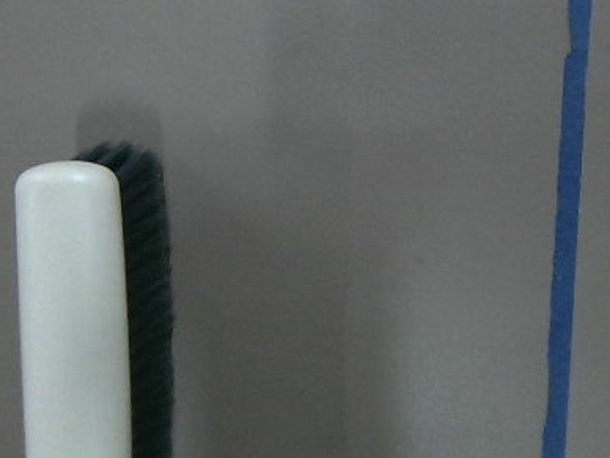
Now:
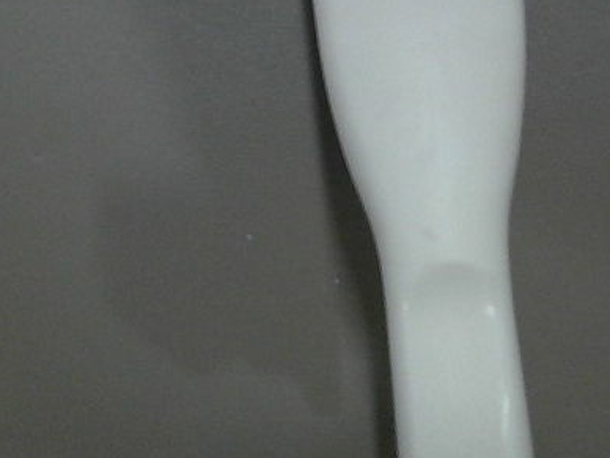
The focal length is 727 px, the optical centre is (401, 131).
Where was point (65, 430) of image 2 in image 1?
out of view
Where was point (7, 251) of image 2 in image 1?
out of view
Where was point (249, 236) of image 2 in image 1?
out of view
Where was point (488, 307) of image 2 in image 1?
out of view
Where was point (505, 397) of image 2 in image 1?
out of view
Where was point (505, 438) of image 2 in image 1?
out of view
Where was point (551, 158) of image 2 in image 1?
out of view
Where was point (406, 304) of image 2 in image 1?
out of view
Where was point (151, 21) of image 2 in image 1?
out of view
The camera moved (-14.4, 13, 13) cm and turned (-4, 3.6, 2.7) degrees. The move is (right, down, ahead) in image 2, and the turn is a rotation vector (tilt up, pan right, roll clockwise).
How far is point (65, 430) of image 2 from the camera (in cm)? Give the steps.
Match in image 1: out of view, so can't triangulate
Depth ≈ 20.1 cm
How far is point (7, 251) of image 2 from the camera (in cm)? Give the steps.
Match in image 1: out of view, so can't triangulate
Depth ≈ 19.7 cm
